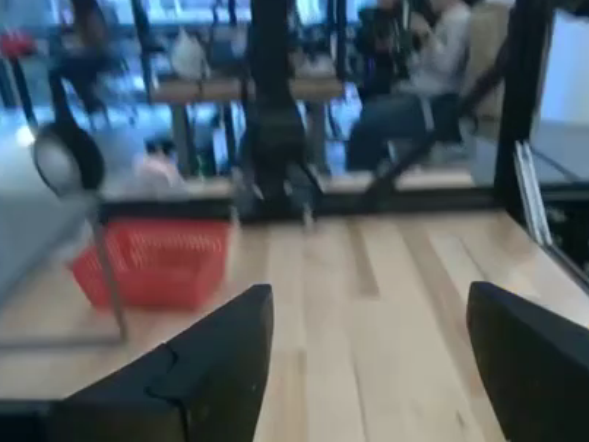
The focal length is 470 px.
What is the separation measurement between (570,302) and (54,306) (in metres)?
0.572

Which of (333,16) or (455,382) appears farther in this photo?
(333,16)

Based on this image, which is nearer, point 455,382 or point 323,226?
point 455,382

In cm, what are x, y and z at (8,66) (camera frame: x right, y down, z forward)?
(-214.8, -116.2, 372.3)

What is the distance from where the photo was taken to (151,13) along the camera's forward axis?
3.430 meters

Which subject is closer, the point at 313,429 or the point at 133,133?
the point at 313,429

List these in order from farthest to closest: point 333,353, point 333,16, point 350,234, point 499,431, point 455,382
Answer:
point 333,16 > point 350,234 > point 333,353 > point 455,382 > point 499,431

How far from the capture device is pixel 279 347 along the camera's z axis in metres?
0.459

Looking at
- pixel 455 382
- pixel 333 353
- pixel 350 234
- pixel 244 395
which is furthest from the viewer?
pixel 350 234

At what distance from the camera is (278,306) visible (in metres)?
0.521

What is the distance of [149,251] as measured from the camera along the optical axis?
0.608 meters

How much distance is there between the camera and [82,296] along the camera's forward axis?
1.852 feet

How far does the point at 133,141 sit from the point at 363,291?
3356 millimetres

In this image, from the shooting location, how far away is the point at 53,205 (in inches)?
16.05

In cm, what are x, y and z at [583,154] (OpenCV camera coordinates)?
(211.6, -48.7, 327.7)

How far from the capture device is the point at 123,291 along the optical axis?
1.699 ft

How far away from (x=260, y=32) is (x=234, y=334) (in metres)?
0.599

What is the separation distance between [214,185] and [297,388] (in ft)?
1.713

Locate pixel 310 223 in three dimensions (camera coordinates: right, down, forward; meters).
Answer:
(0.025, 0.003, 0.701)

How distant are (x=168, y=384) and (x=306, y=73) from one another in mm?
2276

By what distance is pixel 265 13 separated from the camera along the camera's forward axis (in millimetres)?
606

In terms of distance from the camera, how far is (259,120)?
0.664 m

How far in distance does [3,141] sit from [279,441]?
47.8cm
